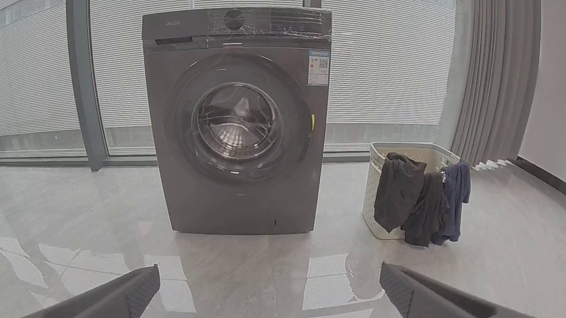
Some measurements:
If the washing machine at (236, 81) were picked up and set down at the laundry basket at (431, 153), it would have traveled across the image to the right.
With respect to the washing machine at (236, 81), the navy garment at (458, 174) is positioned to the right in the frame.
Sliding the washing machine at (236, 81) over to the navy garment at (458, 174) would move it in the image in this vertical direction: down.
Sliding the laundry basket at (431, 153) over to the washing machine at (236, 81) would move it in the image in this vertical direction: up.
